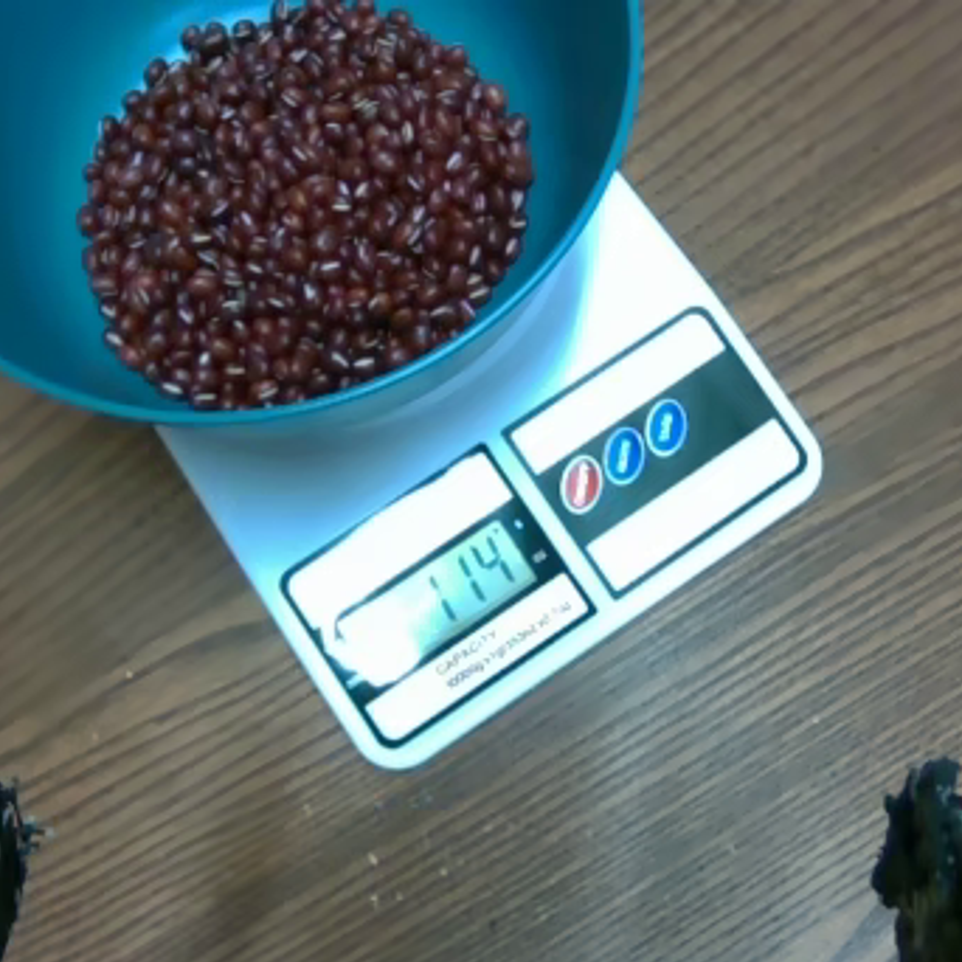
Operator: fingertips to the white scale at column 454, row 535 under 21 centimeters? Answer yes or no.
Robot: Yes.
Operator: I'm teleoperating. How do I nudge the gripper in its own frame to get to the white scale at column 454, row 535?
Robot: Left: 0.3 centimeters / down: 4.4 centimeters / forward: 15.0 centimeters.
